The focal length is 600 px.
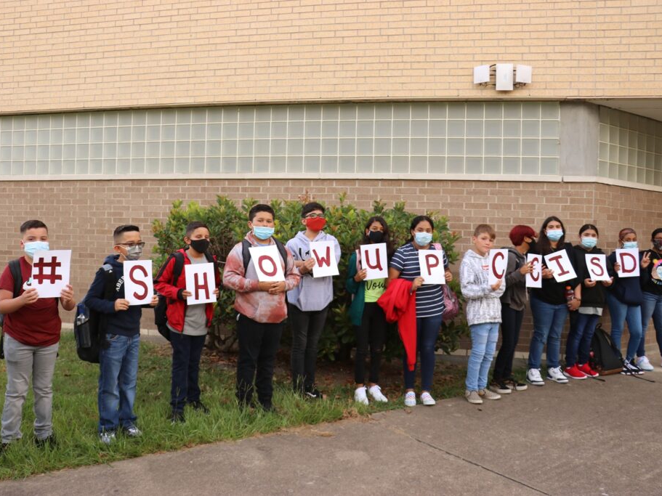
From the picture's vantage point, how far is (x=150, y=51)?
933cm

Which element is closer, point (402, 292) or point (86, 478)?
point (86, 478)

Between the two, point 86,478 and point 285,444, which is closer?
point 86,478

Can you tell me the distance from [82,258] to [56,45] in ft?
11.6

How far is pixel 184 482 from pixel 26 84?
843 centimetres

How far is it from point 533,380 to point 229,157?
17.8ft

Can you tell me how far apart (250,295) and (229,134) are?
182 inches

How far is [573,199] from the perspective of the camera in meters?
8.43

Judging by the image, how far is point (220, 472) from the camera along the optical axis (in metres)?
4.22

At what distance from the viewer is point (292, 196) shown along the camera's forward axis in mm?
8997

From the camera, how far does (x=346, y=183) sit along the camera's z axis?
885 centimetres

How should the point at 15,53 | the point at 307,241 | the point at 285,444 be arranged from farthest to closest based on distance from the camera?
the point at 15,53 > the point at 307,241 > the point at 285,444

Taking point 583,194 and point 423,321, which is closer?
point 423,321

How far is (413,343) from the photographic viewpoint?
6014 millimetres

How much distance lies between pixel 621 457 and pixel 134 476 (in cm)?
375

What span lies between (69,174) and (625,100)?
340 inches

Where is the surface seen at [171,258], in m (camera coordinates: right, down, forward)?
(-1.40, 0.10, 5.25)

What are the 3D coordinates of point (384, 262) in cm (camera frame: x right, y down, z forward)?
(52, 14, 592)

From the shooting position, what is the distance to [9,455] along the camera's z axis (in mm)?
4205

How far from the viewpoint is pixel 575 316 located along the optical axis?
7.45 m

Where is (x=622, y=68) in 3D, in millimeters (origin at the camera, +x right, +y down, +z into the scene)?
(3960, -2441, 8245)

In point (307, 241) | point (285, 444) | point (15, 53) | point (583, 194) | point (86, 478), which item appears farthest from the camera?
point (15, 53)

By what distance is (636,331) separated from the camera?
7.82 m
